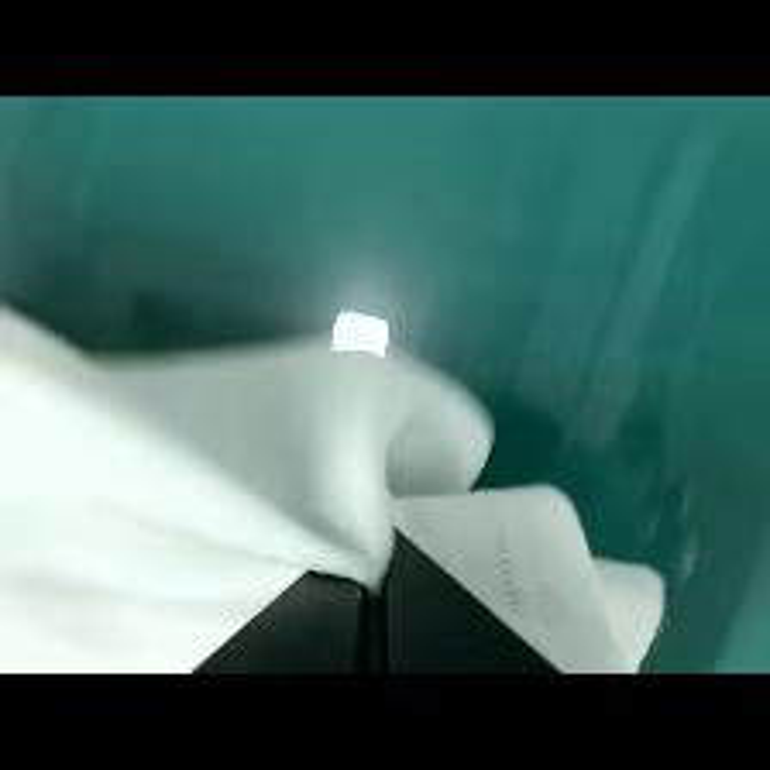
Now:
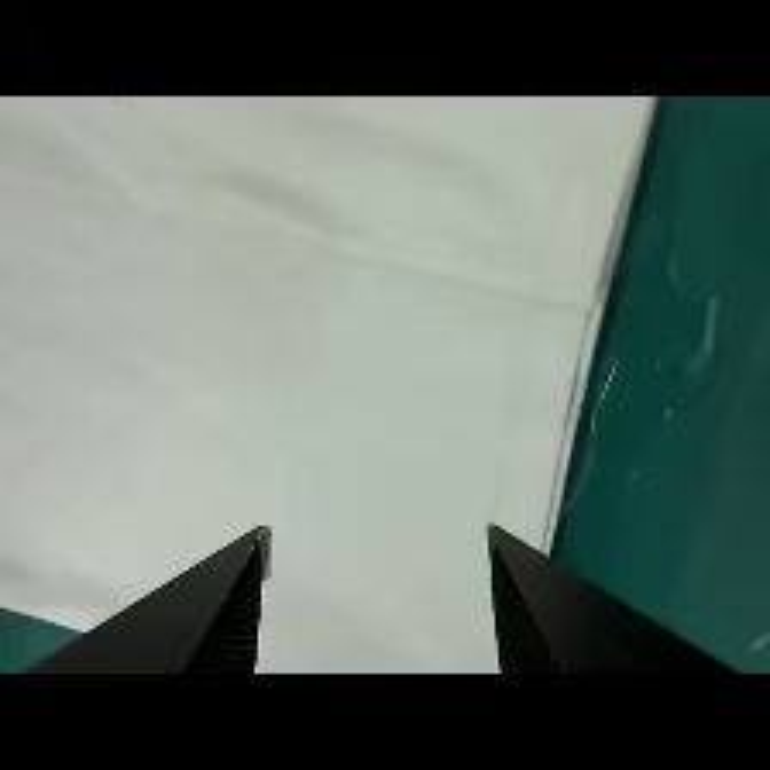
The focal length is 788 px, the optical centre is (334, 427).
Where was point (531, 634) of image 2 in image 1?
on the gripper
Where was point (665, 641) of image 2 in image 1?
on the gripper
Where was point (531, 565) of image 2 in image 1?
on the gripper
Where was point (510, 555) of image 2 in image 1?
on the gripper
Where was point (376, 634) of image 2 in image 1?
out of view
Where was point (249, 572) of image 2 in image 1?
on the gripper
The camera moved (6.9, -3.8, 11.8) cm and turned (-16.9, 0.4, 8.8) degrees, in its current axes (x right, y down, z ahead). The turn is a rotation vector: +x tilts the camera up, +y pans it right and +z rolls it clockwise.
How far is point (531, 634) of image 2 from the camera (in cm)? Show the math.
In image 1: it moves with the camera, so can't triangulate
Depth ≈ 13.9 cm
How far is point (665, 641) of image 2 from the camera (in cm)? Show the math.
In image 1: it moves with the camera, so can't triangulate
Depth ≈ 11.6 cm
